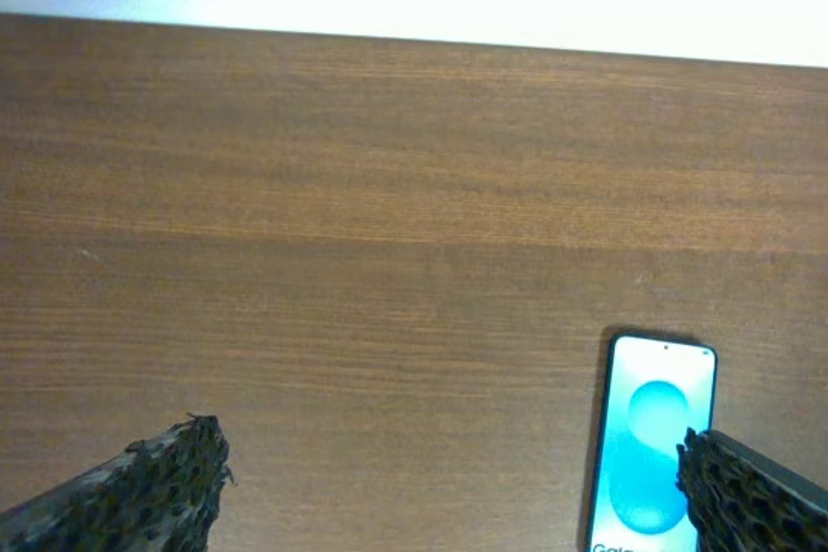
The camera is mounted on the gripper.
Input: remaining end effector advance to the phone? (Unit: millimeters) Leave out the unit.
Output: 209
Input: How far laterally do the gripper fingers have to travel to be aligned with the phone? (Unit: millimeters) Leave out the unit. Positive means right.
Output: 139
